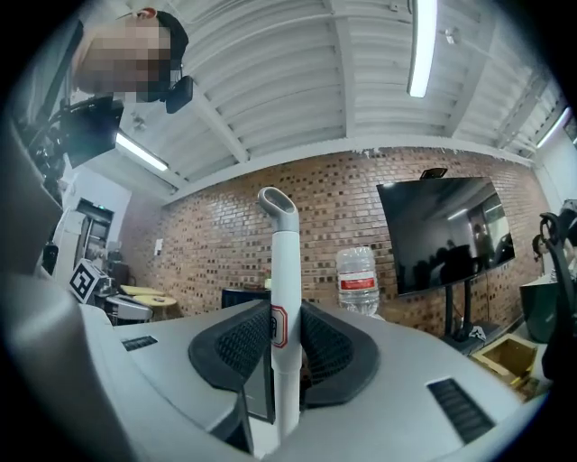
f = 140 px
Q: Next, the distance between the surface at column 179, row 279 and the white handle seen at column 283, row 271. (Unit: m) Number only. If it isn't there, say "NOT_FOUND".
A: 2.388
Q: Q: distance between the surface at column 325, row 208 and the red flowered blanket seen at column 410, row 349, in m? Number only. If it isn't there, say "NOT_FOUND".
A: NOT_FOUND
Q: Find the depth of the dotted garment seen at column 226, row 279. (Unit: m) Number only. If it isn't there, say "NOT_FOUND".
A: NOT_FOUND
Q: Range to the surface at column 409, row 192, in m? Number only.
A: 0.742
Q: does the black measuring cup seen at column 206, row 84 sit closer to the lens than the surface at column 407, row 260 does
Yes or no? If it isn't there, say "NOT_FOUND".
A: NOT_FOUND
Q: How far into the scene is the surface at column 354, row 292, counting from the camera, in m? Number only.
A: 0.728
